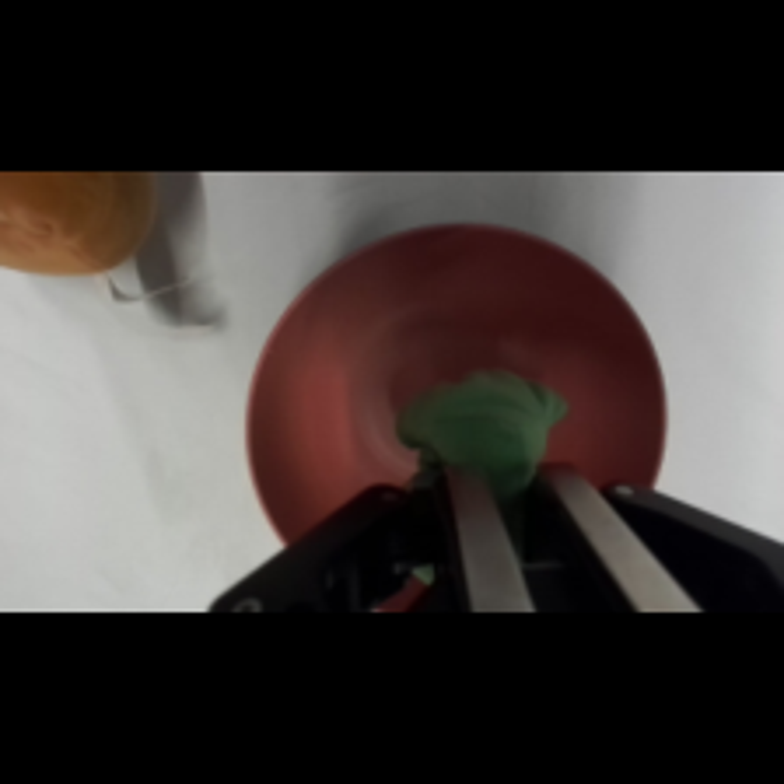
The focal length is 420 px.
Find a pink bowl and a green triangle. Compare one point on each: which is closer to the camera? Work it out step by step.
Pink bowl: at (351, 358), depth ≈ 21.2 cm
Green triangle: at (488, 421), depth ≈ 13.0 cm
Comparison: 13.0 < 21.2
Answer: green triangle
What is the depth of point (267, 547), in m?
0.25
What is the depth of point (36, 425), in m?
0.23
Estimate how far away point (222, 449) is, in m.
0.23
